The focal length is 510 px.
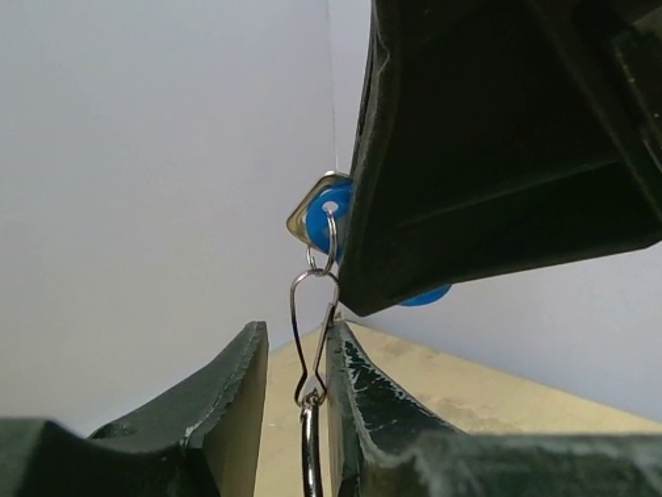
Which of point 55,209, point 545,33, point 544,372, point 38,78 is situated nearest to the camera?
point 545,33

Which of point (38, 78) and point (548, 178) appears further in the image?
point (38, 78)

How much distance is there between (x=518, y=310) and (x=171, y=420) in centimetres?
71.3

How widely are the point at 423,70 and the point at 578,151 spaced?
3.4cm

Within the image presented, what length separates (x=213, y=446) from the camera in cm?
6.8

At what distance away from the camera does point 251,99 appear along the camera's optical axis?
752 mm

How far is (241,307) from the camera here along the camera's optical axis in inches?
31.52

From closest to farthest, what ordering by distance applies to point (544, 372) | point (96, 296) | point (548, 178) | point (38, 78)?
1. point (548, 178)
2. point (38, 78)
3. point (96, 296)
4. point (544, 372)

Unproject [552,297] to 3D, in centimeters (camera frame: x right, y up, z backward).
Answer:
(29.6, -6.6, -68.6)

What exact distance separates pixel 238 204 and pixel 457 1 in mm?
710

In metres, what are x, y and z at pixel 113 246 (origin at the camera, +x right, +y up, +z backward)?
(-0.274, 0.002, -0.638)

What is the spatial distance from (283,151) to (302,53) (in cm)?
15.9

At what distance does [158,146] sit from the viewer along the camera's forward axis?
25.95 inches

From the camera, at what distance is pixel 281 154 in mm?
812

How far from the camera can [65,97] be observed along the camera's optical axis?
569 mm

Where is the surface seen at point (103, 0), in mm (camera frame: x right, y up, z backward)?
(-263, 286, -580)

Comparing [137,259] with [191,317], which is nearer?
[137,259]

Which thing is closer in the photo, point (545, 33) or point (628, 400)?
point (545, 33)

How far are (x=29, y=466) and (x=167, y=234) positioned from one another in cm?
68.9

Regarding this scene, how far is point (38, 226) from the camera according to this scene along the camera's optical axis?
0.573 m

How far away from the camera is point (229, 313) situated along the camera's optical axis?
787 mm

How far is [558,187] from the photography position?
112 millimetres

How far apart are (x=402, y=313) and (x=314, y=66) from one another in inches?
17.18
